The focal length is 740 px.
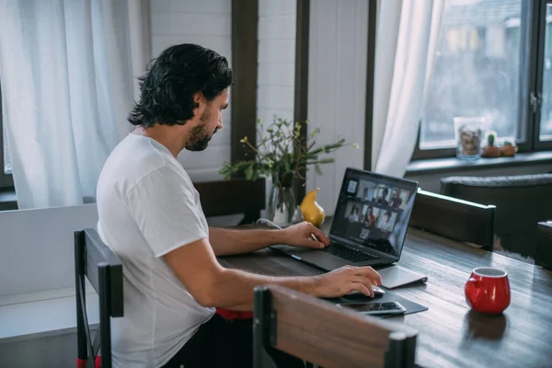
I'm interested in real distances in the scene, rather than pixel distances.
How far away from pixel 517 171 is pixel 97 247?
289 cm

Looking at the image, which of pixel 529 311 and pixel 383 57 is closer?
pixel 529 311

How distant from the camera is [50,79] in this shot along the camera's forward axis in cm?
260

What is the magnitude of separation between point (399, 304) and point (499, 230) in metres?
1.70

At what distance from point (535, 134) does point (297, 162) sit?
2.16 meters

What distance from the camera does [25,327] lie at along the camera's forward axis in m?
2.37

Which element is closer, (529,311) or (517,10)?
(529,311)

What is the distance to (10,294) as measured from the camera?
2617 millimetres

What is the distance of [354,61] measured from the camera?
301 centimetres

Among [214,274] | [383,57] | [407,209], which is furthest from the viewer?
[383,57]

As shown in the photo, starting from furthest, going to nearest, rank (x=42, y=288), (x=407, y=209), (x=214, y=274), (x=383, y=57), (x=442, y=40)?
1. (x=442, y=40)
2. (x=383, y=57)
3. (x=42, y=288)
4. (x=407, y=209)
5. (x=214, y=274)

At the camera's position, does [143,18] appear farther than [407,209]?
Yes

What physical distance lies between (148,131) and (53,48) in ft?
2.86

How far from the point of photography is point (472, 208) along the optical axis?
7.96 feet

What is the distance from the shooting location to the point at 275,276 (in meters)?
2.02

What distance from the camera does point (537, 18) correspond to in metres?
4.18

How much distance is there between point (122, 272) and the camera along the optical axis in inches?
65.9

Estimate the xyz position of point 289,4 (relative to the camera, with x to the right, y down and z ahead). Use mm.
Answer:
(52, -699, 2877)

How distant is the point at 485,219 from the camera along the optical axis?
238cm

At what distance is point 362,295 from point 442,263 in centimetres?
46

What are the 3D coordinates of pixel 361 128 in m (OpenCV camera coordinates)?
(0.35, -0.23, 3.07)

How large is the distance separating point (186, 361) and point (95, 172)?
1.07m

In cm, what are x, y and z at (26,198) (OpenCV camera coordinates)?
(-89, 5, 263)
